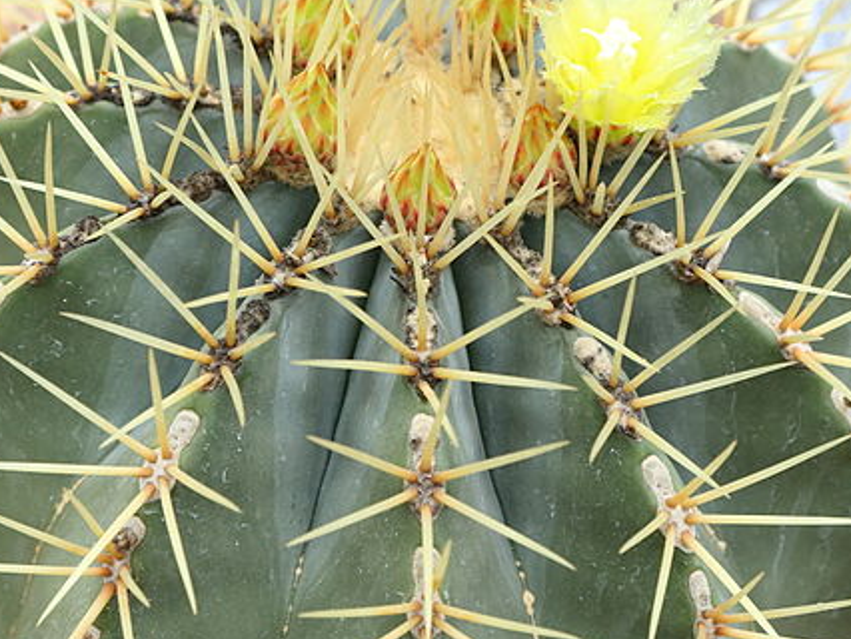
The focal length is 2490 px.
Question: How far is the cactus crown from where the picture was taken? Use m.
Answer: 0.546 metres

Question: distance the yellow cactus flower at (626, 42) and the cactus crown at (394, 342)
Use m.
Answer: 0.089 metres

